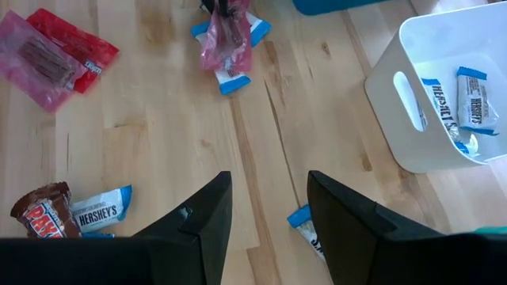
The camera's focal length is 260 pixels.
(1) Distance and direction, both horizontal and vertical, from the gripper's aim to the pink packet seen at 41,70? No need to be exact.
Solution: left: 23 cm, then up: 3 cm
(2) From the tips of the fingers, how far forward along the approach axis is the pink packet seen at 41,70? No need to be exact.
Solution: 18 cm
